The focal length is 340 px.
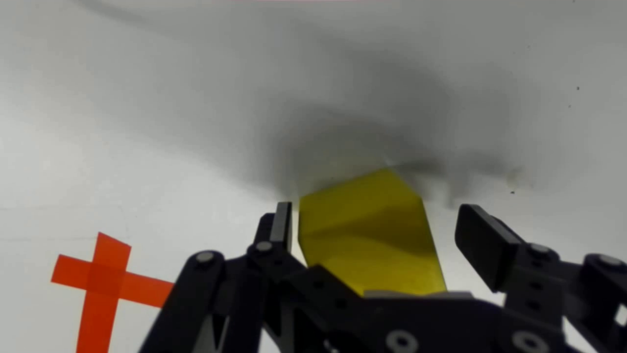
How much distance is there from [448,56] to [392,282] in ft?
0.358

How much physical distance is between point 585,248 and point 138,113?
249 mm

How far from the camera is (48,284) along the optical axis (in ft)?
0.617

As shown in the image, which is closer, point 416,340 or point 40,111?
point 416,340

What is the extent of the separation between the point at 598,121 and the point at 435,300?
0.152 meters

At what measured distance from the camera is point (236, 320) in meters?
0.083

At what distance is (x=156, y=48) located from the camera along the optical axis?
15.8cm

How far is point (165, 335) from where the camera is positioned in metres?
0.078

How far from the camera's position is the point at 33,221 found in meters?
0.179

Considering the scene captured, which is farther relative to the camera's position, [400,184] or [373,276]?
[400,184]

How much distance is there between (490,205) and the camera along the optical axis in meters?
0.180

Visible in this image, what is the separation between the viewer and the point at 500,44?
160 millimetres

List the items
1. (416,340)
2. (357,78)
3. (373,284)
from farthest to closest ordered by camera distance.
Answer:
1. (357,78)
2. (373,284)
3. (416,340)

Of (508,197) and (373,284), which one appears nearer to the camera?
(373,284)

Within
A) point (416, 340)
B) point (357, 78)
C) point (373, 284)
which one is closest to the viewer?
point (416, 340)

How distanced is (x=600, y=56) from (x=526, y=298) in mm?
143

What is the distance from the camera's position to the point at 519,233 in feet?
0.602

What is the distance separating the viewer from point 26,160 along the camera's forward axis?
0.560 ft

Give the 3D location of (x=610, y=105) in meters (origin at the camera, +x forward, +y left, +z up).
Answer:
(0.167, -0.150, 0.035)

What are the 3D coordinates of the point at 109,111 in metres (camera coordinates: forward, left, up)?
(0.165, 0.098, 0.032)

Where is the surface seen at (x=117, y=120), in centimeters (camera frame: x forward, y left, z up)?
(16.6, 9.5, 2.7)

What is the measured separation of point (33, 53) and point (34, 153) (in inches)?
1.91

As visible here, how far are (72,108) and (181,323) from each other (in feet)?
0.451
